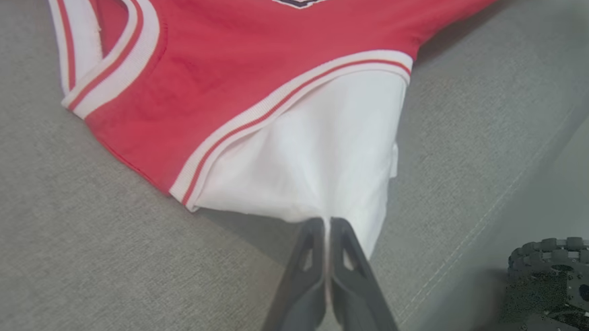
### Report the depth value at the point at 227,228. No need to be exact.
19 cm

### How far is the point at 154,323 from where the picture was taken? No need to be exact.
16 cm

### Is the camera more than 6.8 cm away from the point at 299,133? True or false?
true

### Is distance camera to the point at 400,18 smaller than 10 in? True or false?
true

